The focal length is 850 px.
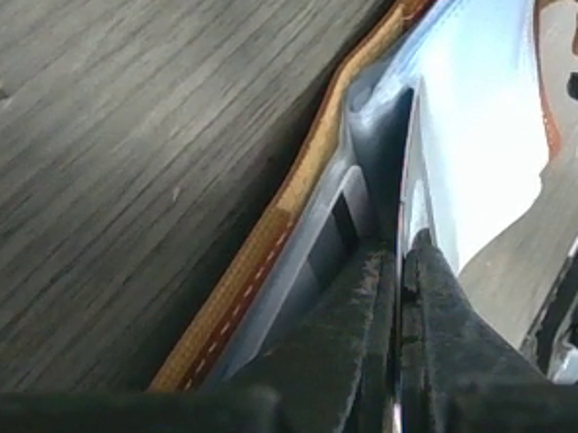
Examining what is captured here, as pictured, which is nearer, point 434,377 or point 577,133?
point 434,377

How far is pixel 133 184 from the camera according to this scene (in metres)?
0.105

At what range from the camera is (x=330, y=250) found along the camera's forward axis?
0.139 meters

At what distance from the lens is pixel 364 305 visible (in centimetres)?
10.5

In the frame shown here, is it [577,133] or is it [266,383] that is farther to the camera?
[577,133]

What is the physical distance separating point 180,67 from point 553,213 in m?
0.282

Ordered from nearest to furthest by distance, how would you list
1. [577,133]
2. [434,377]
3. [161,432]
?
[161,432]
[434,377]
[577,133]

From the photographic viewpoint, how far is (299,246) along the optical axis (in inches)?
5.19

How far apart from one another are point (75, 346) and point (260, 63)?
0.044 metres

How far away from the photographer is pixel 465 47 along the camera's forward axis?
161mm

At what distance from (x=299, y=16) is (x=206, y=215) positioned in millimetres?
32

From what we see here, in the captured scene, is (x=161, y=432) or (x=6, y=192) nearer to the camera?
(x=161, y=432)

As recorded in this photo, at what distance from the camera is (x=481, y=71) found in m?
0.172

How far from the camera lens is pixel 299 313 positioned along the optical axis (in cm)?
13.5

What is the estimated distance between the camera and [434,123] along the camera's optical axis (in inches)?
6.41

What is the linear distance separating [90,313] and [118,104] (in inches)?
1.08

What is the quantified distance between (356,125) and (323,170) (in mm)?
10

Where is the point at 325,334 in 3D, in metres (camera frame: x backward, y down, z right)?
(-0.096, 0.013, 0.004)

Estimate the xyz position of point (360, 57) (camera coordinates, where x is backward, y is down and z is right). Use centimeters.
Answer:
(-13.7, -2.6, 1.2)

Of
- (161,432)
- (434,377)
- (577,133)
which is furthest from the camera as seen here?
(577,133)

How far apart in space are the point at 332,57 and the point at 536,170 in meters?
0.110

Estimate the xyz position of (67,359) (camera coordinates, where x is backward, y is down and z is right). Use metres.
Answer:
(-0.109, 0.017, -0.026)

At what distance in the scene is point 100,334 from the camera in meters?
0.112
